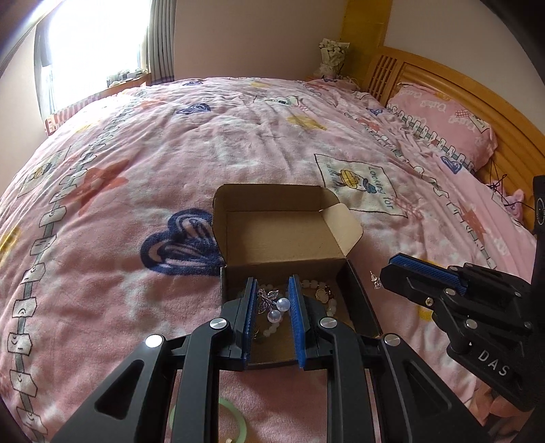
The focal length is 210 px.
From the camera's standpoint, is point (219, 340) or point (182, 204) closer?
point (219, 340)

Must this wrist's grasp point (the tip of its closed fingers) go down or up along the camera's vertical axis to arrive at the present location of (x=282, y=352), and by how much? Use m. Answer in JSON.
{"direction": "down", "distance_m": 0.084}

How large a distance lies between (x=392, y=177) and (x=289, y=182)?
0.284 metres

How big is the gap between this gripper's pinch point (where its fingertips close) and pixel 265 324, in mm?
95

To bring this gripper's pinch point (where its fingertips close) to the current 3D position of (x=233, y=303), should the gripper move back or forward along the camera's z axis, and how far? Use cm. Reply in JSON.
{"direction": "back", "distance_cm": 3.4}

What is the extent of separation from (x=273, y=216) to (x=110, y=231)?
9.49 inches

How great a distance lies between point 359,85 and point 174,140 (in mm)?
1585

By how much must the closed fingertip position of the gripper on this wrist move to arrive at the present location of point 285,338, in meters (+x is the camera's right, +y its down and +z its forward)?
(0.016, 0.073, 0.067)

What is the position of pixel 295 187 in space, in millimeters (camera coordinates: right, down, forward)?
(36, -68, 301)

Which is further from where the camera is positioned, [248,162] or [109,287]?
[248,162]

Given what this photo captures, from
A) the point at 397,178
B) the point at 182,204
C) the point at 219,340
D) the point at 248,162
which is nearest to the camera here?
the point at 219,340

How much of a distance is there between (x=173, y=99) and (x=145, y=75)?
150.8cm

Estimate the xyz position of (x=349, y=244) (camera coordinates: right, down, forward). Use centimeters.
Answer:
(9.6, 1.2, 24.5)

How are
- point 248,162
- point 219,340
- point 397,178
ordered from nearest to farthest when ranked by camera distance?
point 219,340
point 248,162
point 397,178

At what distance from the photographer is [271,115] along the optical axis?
570 millimetres

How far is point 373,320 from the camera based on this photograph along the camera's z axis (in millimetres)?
181

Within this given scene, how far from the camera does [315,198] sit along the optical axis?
0.308 m

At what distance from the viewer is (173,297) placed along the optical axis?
0.693ft

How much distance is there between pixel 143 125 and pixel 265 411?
2.266 feet

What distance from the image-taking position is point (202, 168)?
0.351 metres

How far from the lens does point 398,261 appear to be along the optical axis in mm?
115

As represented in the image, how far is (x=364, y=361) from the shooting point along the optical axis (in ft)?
0.202

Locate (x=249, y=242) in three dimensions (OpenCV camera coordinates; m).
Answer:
(-0.026, 0.009, 0.244)

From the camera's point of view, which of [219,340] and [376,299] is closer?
[219,340]

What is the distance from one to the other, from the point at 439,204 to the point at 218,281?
0.539 meters

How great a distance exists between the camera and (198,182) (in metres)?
0.323

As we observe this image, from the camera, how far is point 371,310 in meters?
0.188
